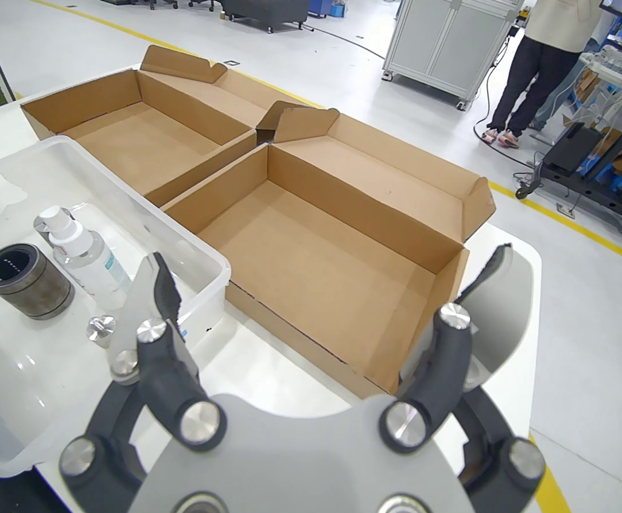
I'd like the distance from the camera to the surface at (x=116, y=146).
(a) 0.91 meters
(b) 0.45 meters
(b)
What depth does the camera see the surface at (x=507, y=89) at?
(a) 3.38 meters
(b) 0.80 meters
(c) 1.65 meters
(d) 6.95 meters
(c)
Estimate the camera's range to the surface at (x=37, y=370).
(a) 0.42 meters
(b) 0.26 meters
(b)
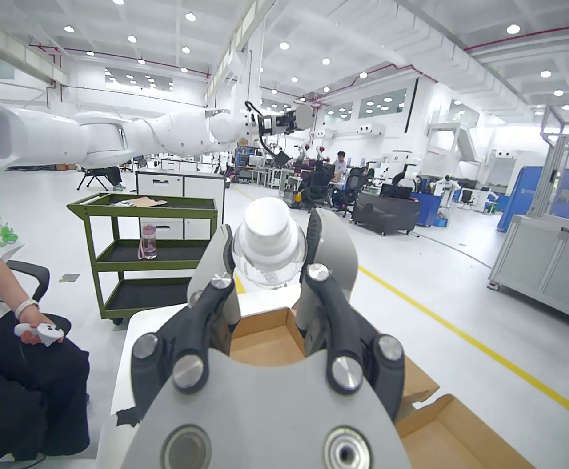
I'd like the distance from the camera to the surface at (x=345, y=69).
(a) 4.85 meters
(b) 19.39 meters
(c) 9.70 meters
(a)
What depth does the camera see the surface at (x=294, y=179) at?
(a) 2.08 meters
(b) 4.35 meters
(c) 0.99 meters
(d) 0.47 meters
(b)
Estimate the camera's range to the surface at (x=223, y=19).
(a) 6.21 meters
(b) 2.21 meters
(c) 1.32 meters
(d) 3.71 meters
(d)
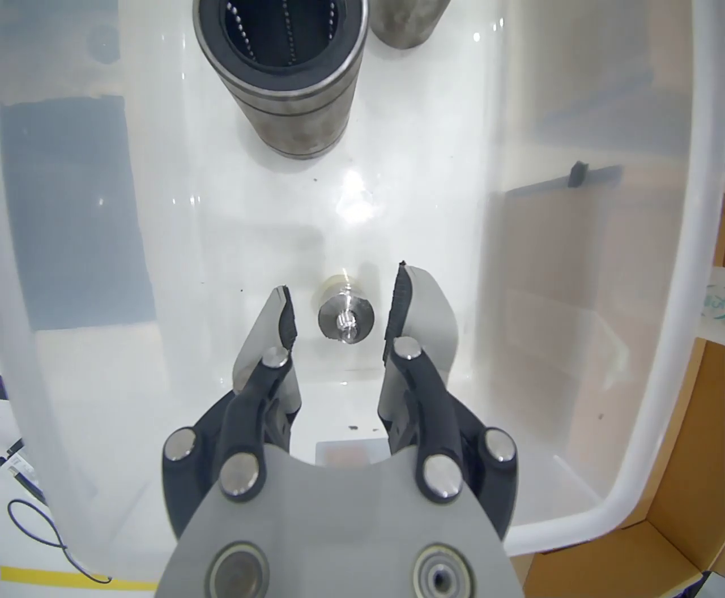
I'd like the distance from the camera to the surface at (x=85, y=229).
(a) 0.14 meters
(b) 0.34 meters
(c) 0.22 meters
(a)
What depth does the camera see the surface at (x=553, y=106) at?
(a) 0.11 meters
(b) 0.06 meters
(a)
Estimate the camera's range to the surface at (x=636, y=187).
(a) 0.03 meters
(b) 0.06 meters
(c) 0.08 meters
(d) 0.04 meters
(c)
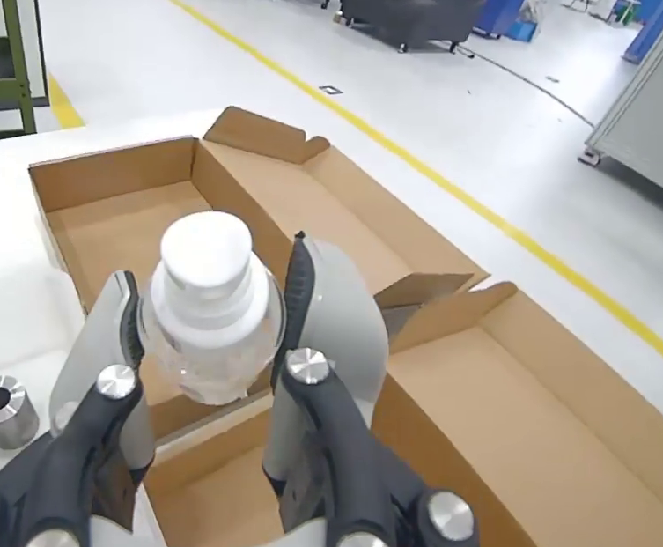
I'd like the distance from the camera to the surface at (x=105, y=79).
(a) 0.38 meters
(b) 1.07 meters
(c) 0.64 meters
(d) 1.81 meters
(d)
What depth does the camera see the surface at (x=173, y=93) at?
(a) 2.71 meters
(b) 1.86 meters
(b)
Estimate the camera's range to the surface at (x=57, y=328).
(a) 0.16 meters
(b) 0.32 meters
(b)
